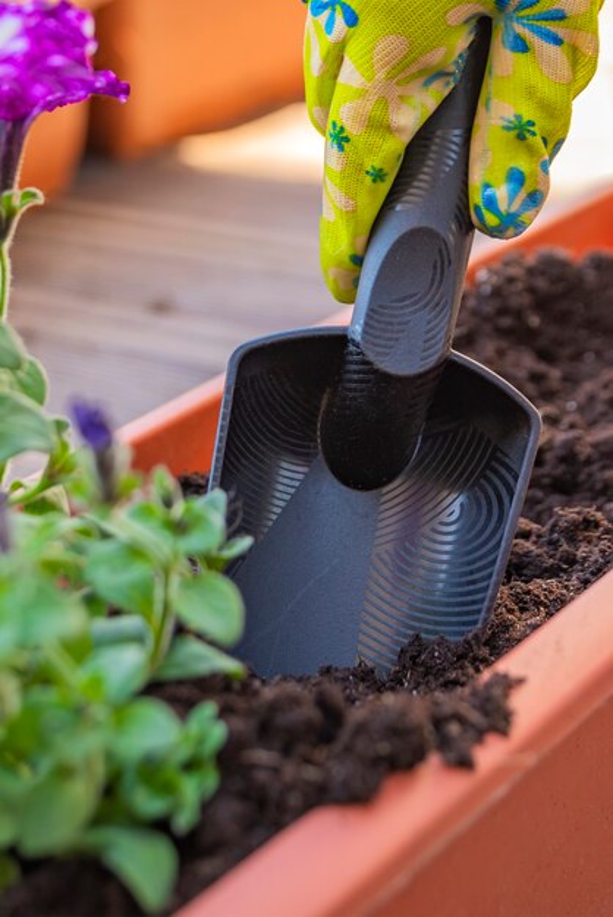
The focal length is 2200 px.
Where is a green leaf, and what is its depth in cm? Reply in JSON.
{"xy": [137, 862], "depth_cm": 48.3}
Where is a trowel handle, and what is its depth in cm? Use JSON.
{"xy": [423, 236], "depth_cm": 63.8}
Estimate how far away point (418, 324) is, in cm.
64.3
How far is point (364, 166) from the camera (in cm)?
64.3
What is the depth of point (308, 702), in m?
0.529
